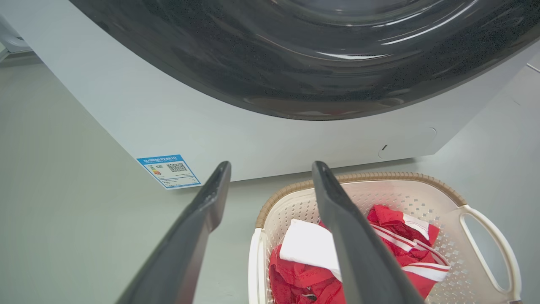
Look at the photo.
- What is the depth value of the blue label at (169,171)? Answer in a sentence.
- The distance between the lens and the blue label at (169,171) is 36.5 cm.
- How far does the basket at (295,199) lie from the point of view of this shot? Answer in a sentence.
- From the viewpoint of this photo, the basket at (295,199) is 35.4 cm away.
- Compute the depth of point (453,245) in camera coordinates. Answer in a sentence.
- The z-distance from the camera to point (453,245) is 27.8 cm.
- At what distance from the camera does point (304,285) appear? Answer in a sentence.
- Point (304,285) lies at roughly 30.0 cm from the camera.
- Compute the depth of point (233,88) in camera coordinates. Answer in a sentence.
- The camera's distance to point (233,88) comes out to 20.6 cm.
